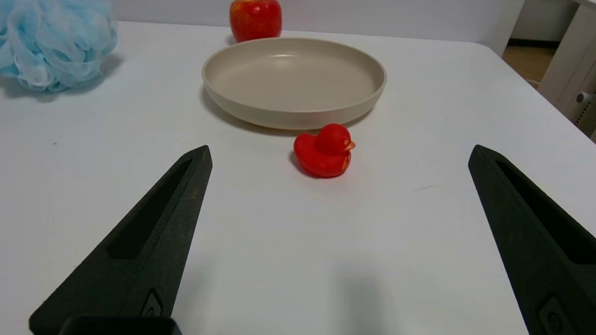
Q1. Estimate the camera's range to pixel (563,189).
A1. Looking through the camera, pixel (563,189) is about 11.7 inches away.

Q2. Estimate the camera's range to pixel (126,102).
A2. Looking through the camera, pixel (126,102) is about 15.2 inches away.

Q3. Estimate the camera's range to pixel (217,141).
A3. Looking through the camera, pixel (217,141) is about 13.2 inches away.

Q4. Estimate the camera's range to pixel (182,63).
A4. Looking through the camera, pixel (182,63) is about 18.7 inches away.

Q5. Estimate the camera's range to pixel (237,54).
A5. Looking through the camera, pixel (237,54) is about 17.9 inches away.

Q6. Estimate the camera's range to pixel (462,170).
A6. Looking through the camera, pixel (462,170) is about 12.3 inches away.

